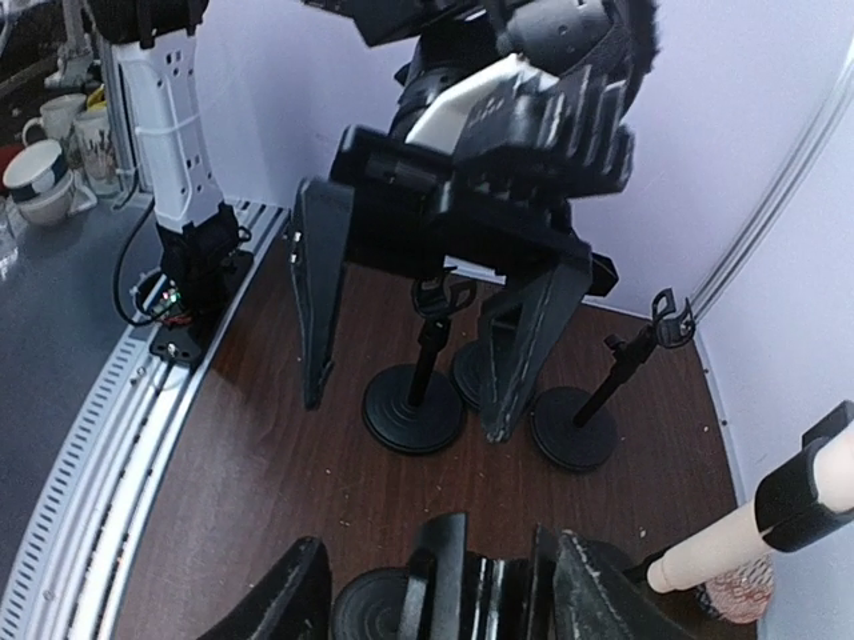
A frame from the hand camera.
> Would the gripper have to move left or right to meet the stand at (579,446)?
right
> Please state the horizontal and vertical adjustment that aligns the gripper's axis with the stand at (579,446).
right by 16.6 cm and down by 24.6 cm
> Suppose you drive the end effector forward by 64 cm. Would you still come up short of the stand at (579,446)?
nope
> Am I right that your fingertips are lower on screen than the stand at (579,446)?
yep
